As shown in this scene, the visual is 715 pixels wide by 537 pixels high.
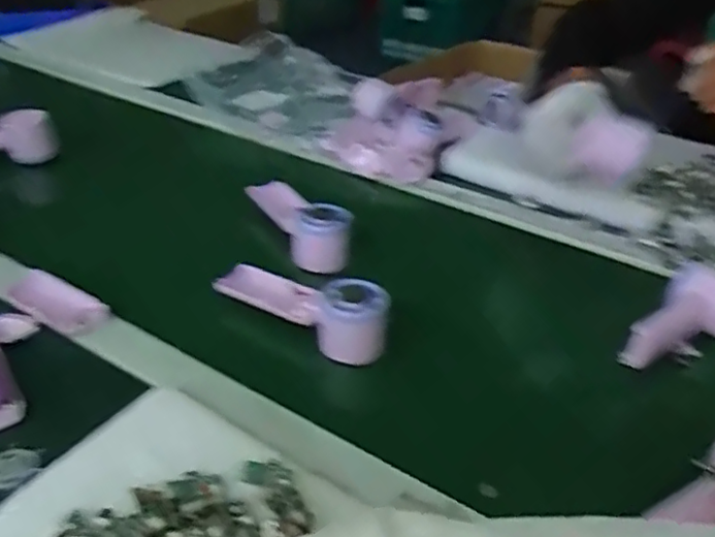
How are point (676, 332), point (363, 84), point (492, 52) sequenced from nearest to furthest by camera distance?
point (676, 332)
point (363, 84)
point (492, 52)

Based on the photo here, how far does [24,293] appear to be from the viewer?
0.569 m

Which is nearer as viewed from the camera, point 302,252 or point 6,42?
point 302,252

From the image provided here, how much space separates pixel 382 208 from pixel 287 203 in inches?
5.21

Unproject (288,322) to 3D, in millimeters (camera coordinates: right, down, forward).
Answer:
(-62, 49, 589)

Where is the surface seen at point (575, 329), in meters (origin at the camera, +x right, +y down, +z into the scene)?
(0.250, 0.071, 0.765)

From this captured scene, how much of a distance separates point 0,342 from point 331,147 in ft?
1.643

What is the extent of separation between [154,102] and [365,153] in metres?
0.420

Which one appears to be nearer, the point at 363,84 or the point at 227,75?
the point at 363,84

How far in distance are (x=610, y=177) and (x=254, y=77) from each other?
26.09 inches

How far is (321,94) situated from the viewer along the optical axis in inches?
43.88

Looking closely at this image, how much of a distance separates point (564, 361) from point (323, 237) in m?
0.322

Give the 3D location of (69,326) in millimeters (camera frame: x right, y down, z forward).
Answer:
(-250, 51, 562)

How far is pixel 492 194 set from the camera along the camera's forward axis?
846 mm

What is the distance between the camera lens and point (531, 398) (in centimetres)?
76.8

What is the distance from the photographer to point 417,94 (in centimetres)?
102.3

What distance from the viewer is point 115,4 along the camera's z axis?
130.4cm

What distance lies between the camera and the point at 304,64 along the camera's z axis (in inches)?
46.01

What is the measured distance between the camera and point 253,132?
98.3 centimetres

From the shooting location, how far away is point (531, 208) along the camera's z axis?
2.671 feet

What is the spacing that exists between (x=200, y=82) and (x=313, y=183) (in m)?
0.358

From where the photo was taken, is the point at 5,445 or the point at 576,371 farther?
the point at 576,371

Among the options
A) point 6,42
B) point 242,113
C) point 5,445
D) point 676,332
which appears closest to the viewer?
point 5,445
